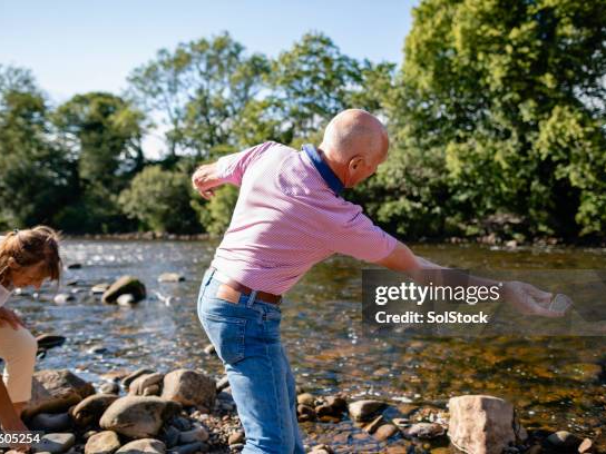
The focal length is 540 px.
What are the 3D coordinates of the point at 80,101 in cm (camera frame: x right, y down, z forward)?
(-2191, -1235, 5294)

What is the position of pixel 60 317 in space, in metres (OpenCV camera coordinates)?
(-4.82, 1.81, 10.68)

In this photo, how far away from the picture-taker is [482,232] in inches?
1071

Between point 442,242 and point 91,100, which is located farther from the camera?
point 91,100

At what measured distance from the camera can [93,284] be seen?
15405mm

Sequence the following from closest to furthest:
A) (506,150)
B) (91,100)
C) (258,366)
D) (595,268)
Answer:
(258,366) < (595,268) < (506,150) < (91,100)

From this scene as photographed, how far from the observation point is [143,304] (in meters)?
12.1

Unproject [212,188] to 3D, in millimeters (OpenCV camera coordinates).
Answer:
(-591, -250, 3498)

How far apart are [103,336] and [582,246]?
19713mm

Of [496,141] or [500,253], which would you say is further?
[496,141]

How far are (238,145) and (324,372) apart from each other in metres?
34.0

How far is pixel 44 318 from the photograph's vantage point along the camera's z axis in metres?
10.6

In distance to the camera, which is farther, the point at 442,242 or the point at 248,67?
the point at 248,67

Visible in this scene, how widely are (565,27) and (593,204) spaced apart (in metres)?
7.49

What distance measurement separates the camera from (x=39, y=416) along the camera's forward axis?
4990 millimetres

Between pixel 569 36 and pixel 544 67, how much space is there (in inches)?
59.2

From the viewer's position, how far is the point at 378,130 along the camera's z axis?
2478 mm

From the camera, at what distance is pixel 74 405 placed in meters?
5.27

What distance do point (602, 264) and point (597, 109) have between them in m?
10.7

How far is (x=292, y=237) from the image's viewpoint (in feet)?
8.13

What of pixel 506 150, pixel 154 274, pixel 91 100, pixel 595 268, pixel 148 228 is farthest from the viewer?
pixel 91 100

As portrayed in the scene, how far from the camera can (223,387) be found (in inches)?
234

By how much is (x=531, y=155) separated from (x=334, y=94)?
50.5ft
